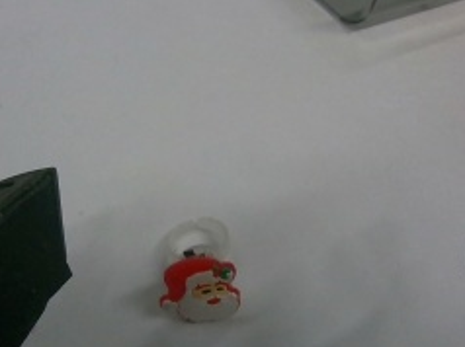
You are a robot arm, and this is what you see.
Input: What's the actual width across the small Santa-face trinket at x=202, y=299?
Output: The physical width of the small Santa-face trinket at x=202, y=299 comes out to 0.7 inches.
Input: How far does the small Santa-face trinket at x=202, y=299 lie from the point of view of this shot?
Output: From where the picture was taken, the small Santa-face trinket at x=202, y=299 is about 4.8 inches away.
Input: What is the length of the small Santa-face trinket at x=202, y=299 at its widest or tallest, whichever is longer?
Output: Measured end to end, the small Santa-face trinket at x=202, y=299 is approximately 1.4 inches.
